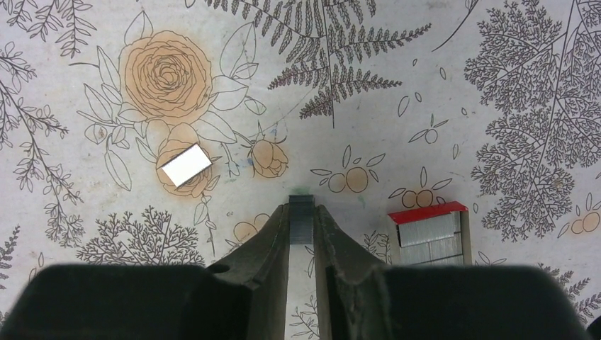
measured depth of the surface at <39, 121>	13.5 centimeters
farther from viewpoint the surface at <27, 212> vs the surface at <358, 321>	The surface at <27, 212>
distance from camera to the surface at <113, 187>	14.3 centimeters
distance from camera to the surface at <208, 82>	13.7 centimeters
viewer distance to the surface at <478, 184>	15.6 centimeters
